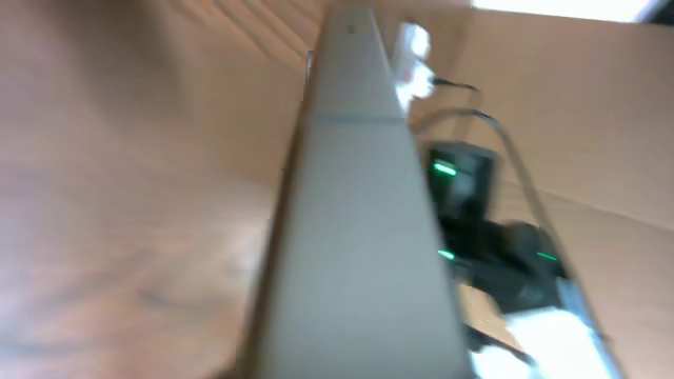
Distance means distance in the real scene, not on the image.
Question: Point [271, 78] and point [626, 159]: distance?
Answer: Looks like 85.9 centimeters.

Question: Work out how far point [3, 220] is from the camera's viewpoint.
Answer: About 18.4 centimeters.

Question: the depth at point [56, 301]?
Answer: About 22.3 centimeters.

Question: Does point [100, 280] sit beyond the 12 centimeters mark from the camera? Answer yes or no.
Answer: yes

